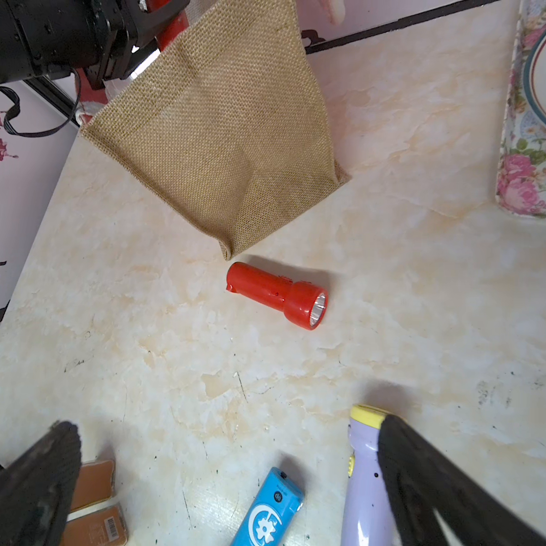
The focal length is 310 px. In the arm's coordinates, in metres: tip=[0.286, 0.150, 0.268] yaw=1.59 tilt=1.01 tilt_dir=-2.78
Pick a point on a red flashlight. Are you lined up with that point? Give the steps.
Red flashlight: pixel (278, 295)
Going straight down, the gripper lands at: (348, 431)
Offset right in the image ≈ -0.054 m
Offset up in the image ≈ 0.125 m
Image right, in the arm's axes = (cos(yaw), sin(yaw)) = (cos(1.59), sin(1.59)) = (-0.019, 1.000)
Image up, in the arm's axes = (-sin(yaw), cos(yaw)) = (-1.000, -0.019)
Move = offset right × image right + offset up × image up = -0.054 × (-0.019, 1.000) + 0.125 × (-1.000, -0.019) = (-0.124, -0.056) m
Goal = tip + move = (0.286, 0.150) + (-0.124, -0.056) = (0.162, 0.094) m
Length of the move = √((-0.124)² + (-0.056)²) = 0.136 m
Lined up (within 0.02 m)? 0.136 ≥ 0.02, so no
